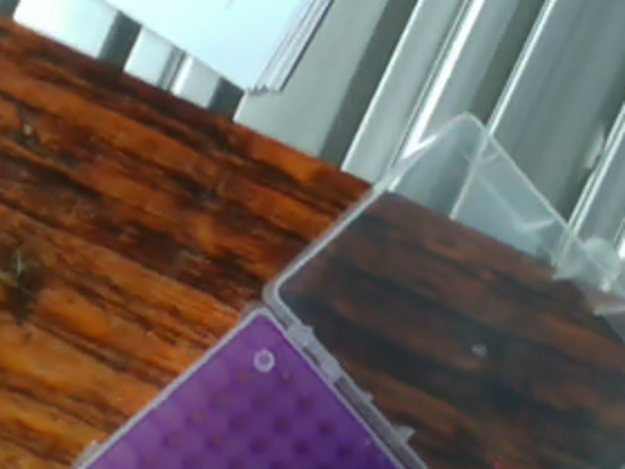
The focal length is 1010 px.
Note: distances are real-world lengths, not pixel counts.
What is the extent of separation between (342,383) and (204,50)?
118 mm

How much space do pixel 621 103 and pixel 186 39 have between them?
0.15 m

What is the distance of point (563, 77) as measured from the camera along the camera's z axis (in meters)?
0.34

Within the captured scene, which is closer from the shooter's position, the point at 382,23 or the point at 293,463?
the point at 293,463

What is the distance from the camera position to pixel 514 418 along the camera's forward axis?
0.34m

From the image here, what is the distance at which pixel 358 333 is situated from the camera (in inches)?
13.19

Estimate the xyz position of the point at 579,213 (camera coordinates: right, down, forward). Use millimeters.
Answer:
(89, -7, 345)

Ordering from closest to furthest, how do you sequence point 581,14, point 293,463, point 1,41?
point 293,463
point 1,41
point 581,14

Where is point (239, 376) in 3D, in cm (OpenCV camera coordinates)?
(-2.1, 4.1, 28.9)

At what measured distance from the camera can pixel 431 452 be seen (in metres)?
0.34

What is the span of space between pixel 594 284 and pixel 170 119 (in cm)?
15.0

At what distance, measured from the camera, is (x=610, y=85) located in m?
0.34

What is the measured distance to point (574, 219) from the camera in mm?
345

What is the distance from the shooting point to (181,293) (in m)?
0.33

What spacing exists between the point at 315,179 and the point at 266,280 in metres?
0.04

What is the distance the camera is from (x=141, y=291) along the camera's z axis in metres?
0.33

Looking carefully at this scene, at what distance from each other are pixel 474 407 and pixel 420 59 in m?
0.12

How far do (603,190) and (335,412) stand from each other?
0.12 meters

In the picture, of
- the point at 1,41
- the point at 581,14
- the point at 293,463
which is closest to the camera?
the point at 293,463

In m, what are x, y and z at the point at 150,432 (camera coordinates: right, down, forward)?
(-0.046, 0.057, 0.287)

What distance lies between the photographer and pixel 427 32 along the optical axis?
338 mm

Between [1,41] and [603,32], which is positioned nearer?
[1,41]
